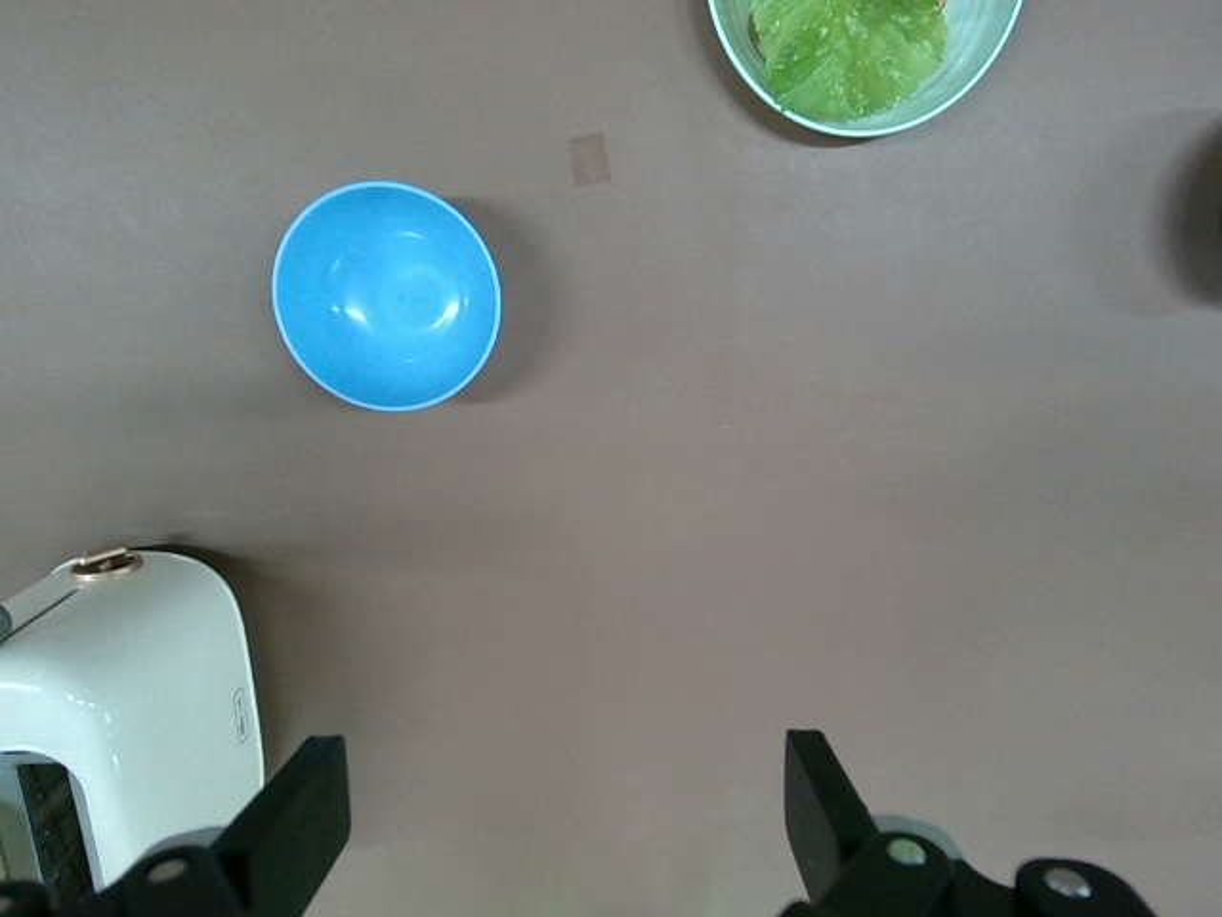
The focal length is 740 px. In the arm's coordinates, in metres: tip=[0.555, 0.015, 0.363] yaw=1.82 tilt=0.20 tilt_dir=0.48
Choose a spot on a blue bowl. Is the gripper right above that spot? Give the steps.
Blue bowl: pixel (384, 277)
Going straight down, the gripper lands at: (576, 410)
Gap right in the image ~ -0.120 m
Gap up in the image ~ 0.093 m
Image right, in the arm's axes = (cos(yaw), sin(yaw)) = (cos(1.82), sin(1.82)) = (-0.247, 0.969)
Image up, in the arm's axes = (-sin(yaw), cos(yaw)) = (-0.969, -0.247)
Move = gap right * image right + gap up * image up = -0.120 * (-0.247, 0.969) + 0.093 * (-0.969, -0.247) = (-0.060, -0.139) m
Target = tip + move = (0.555, 0.015) + (-0.060, -0.139) = (0.495, -0.124) m
Length of the move = sqrt((-0.060)**2 + (-0.139)**2) = 0.151 m
Lined up (within 0.02 m)? 0.151 >= 0.02, so no
